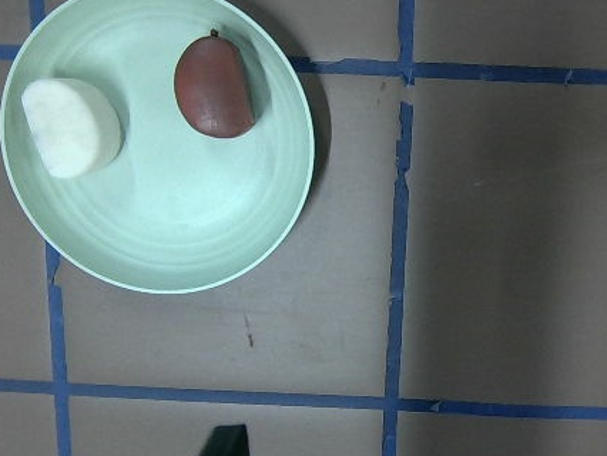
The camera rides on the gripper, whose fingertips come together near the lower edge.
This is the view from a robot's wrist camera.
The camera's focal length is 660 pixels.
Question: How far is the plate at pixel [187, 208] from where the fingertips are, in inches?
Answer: 13.1

